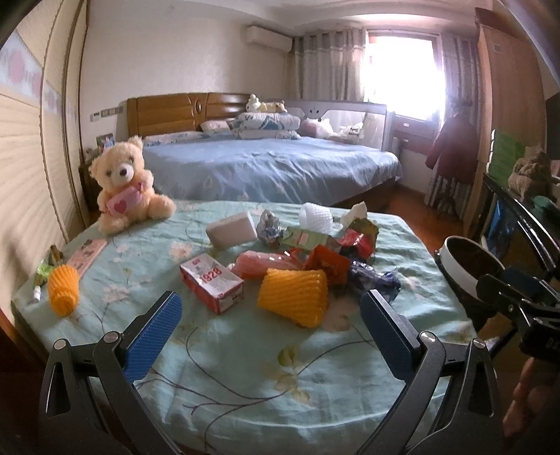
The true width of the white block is 5.2 cm.
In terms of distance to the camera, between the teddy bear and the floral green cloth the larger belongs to the teddy bear.
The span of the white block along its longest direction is 8.2 cm.
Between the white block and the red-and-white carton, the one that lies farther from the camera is the white block.
